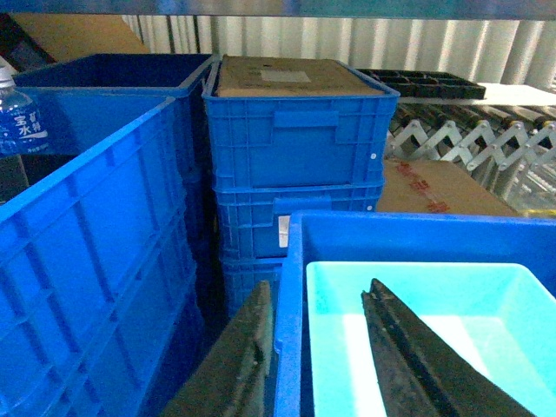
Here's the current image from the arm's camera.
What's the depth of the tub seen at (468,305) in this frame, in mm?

Its depth is about 533 mm.

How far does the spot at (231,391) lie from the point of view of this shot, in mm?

I'd estimate 64 mm.

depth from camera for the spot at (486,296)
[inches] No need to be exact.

I'd say 21 in.

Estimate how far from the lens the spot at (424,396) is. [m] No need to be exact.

0.07 m from the camera.

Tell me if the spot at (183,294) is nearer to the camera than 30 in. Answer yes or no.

yes

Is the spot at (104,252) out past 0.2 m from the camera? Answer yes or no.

yes

